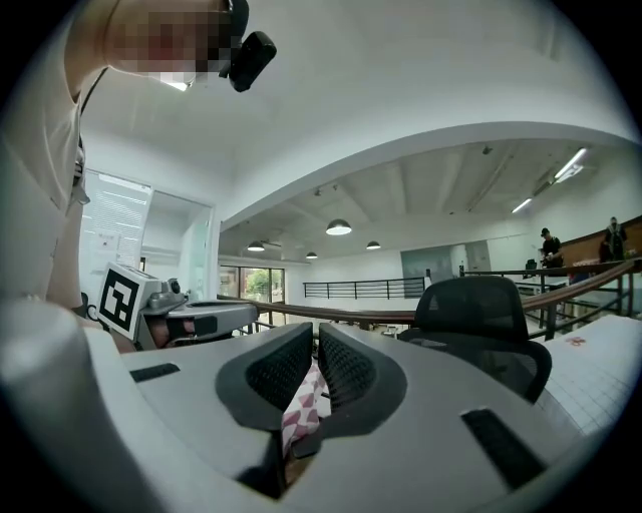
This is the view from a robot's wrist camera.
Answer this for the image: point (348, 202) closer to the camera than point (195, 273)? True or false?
false
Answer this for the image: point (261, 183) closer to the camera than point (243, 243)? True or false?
true
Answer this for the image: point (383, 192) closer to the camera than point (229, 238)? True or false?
true
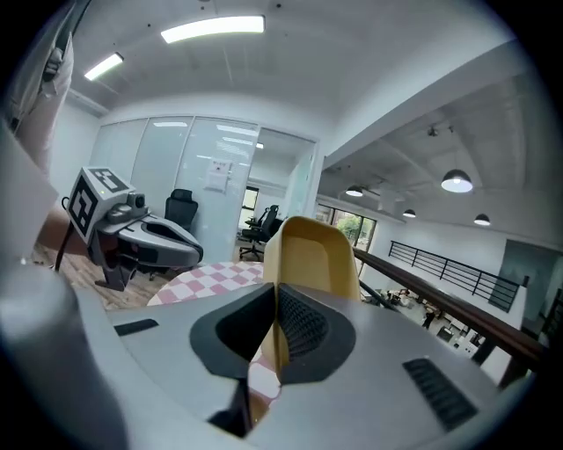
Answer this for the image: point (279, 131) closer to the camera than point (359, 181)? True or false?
true
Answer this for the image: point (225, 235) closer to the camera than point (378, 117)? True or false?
false
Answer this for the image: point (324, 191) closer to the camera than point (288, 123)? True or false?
false
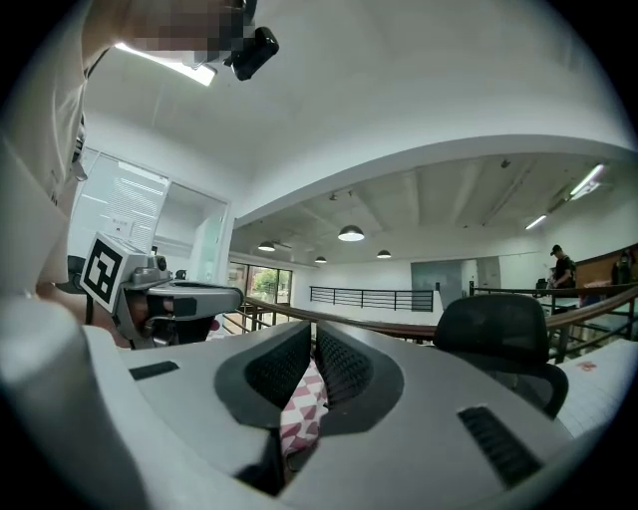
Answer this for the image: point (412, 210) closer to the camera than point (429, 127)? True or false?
false
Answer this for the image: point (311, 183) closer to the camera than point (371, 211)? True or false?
true
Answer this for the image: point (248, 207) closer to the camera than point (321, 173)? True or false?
false
